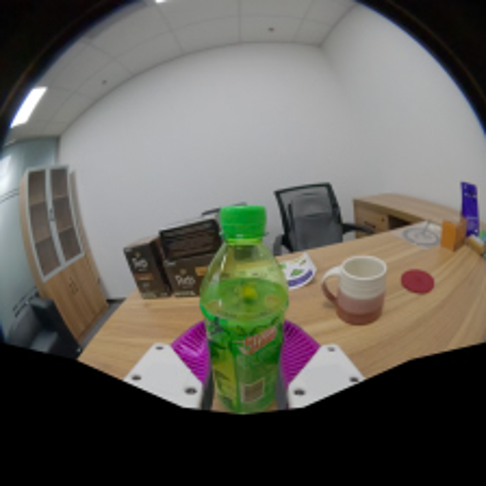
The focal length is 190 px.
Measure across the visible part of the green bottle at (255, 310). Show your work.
Real size ≈ 4.4 cm
Edges: (202, 310), (285, 310)
Size in pixels = 285 − 202 = 83 px
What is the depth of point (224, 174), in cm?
149.0
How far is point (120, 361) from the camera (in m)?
0.225
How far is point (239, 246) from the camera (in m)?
0.100
